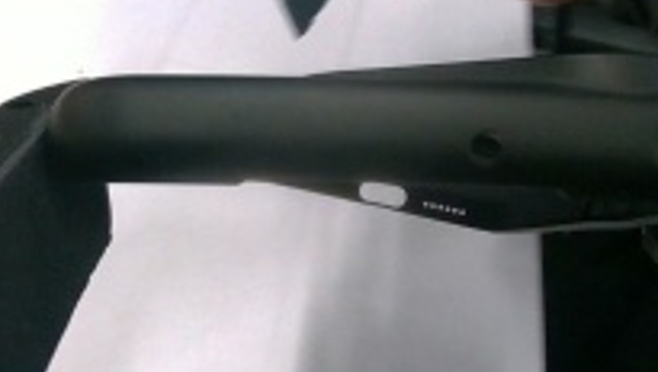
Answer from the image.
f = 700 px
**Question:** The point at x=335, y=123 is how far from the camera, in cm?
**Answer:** 8.1 cm

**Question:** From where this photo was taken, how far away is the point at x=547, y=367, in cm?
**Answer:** 28.8 cm

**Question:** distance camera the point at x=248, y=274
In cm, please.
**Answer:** 29.0 cm

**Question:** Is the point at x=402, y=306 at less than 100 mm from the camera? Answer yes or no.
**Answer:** no

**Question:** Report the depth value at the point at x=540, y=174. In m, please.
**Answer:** 0.080 m

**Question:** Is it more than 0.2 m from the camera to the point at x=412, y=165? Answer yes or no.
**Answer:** no

